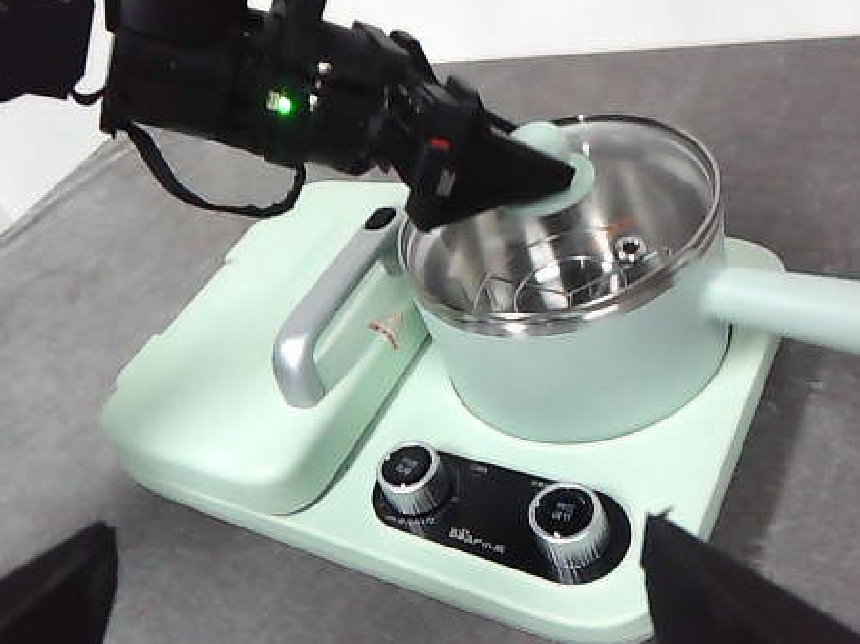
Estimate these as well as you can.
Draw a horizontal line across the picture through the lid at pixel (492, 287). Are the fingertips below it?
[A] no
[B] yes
[B]

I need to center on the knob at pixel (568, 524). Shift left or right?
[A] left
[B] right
[B]

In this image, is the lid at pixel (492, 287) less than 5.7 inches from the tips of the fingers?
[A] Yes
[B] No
[B]

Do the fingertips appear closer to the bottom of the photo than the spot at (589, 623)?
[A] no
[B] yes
[A]

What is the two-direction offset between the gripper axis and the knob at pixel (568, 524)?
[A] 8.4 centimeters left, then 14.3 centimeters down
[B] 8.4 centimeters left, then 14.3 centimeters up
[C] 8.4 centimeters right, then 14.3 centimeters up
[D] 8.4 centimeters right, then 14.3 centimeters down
[D]

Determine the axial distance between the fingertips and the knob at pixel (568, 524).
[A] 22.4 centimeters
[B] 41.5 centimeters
[A]

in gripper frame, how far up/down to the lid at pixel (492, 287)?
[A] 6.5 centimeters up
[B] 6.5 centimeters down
[B]

